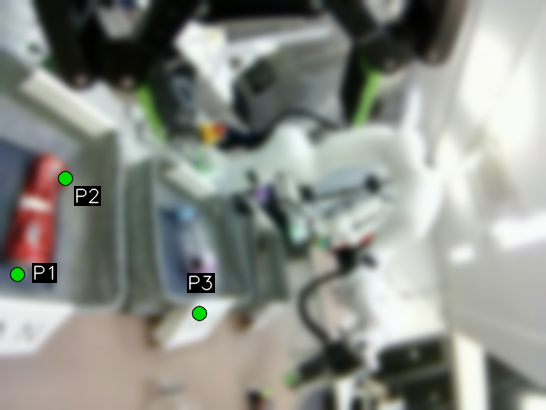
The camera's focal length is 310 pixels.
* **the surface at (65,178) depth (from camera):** 30.8 cm.
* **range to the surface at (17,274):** 24.5 cm.
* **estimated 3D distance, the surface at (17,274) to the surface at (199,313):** 26.5 cm.
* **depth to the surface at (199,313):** 43.3 cm.
